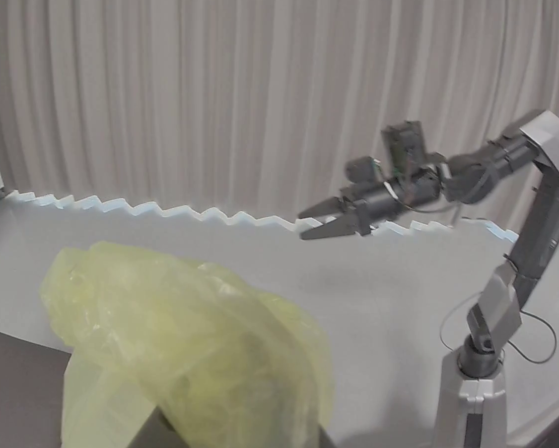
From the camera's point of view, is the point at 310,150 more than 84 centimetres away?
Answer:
Yes.
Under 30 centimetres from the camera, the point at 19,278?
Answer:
No.
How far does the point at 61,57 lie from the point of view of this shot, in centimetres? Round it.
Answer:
The depth is 93 centimetres.
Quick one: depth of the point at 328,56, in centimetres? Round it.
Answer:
Roughly 112 centimetres from the viewpoint.
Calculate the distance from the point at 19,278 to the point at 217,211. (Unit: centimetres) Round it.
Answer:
Just about 118 centimetres.
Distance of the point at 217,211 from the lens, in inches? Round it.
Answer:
Its depth is about 63 inches.
